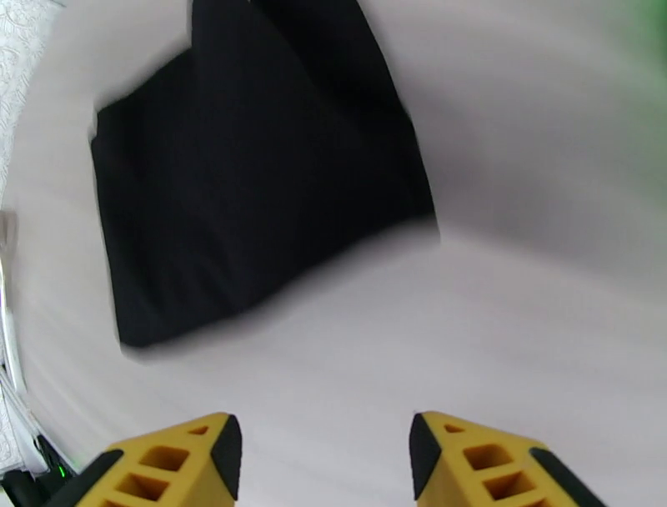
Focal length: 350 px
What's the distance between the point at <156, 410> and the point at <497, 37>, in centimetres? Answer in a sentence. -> The distance separating the point at <156, 410> and the point at <497, 37> is roughly 35.9 cm.
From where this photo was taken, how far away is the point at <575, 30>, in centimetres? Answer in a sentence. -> The distance from the camera to the point at <575, 30> is 13.6 cm.
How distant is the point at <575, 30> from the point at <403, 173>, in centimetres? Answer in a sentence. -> The direct distance between the point at <403, 173> and the point at <575, 30> works out to 15.7 cm.
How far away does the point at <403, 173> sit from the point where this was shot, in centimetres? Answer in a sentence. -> The depth of the point at <403, 173> is 17.3 cm.
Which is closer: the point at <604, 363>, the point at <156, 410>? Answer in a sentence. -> Measured from the camera, the closer of the point at <604, 363> and the point at <156, 410> is the point at <604, 363>.
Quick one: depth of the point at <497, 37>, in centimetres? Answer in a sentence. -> The range from the camera to the point at <497, 37> is 15.4 cm.
